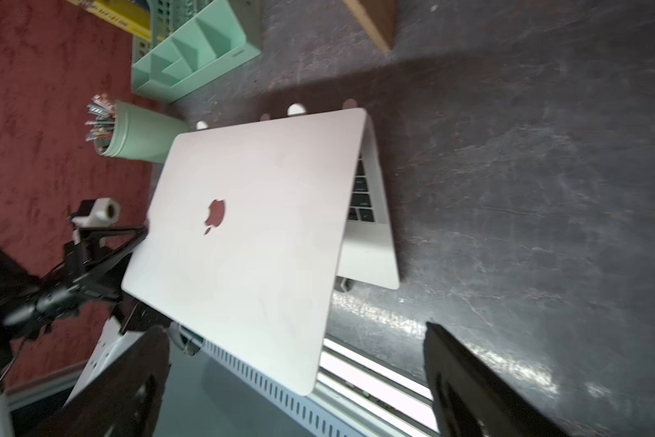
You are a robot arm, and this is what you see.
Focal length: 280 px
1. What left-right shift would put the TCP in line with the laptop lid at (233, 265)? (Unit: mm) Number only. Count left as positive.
56
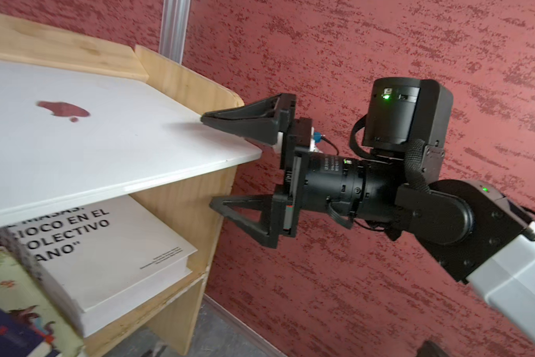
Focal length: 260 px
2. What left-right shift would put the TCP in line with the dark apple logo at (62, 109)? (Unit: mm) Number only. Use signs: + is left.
193
